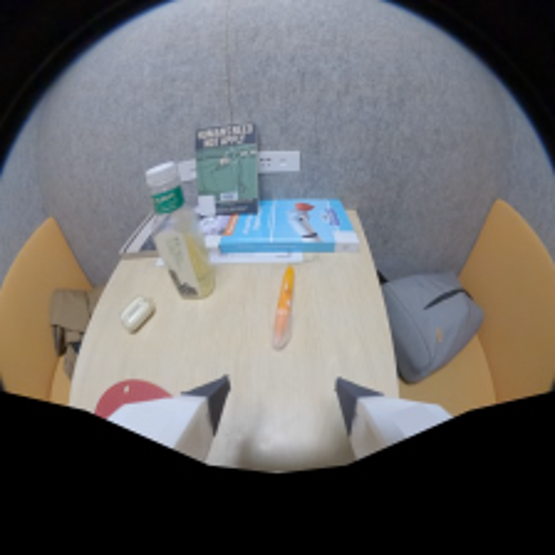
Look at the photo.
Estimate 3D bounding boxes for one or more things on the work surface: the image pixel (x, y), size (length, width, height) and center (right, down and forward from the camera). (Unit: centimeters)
1. orange pen: [283, 318], [13.2, 2.2, 2.0], [1.2, 3.8, 29.7] cm

